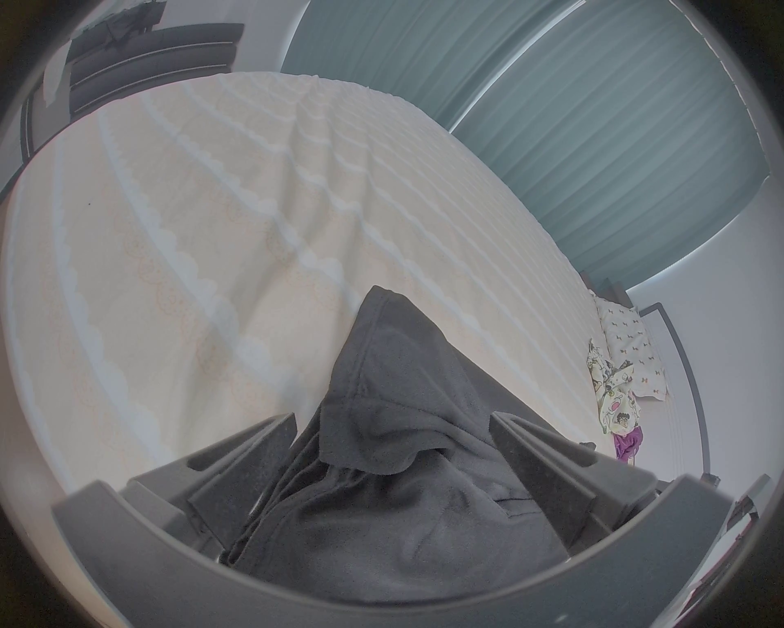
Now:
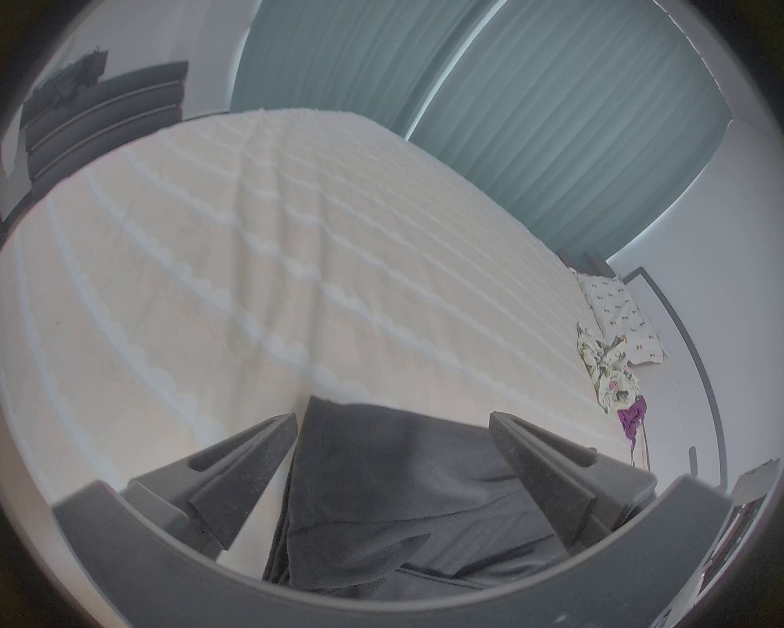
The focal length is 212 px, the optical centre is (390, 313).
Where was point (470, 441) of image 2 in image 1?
[483, 403]
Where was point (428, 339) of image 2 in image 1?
[453, 297]
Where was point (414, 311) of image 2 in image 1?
[443, 270]
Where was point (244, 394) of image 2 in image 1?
[268, 293]
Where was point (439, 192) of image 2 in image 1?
[476, 183]
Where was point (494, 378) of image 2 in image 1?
[510, 355]
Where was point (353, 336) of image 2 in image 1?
[385, 272]
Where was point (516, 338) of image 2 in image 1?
[533, 328]
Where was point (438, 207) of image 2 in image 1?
[474, 195]
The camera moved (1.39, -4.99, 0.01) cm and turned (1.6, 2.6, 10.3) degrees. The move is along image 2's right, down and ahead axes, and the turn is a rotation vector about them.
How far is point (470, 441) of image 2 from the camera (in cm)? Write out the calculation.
In image 1: (483, 403)
Lens distortion: too large to triangulate
Depth ≈ 17.2 cm
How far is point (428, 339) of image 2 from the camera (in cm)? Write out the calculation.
In image 1: (453, 297)
Lens distortion: small
With the camera's turn undone = (453, 297) rotated by (-1.6, -2.6, -10.3) degrees = (439, 293)
Shift in y = 293 - 339 = -46 px
Pixels from centre = 293 - 313 = -20 px
Depth = (focal length * move down - pixels from centre * move ahead) / shift = (212 * (-4.99) - (-20) * 0.01) / (-46) = (-1057.88 - (-0.2)) / (-46) = -1057.68 / (-46) = 23.0 cm
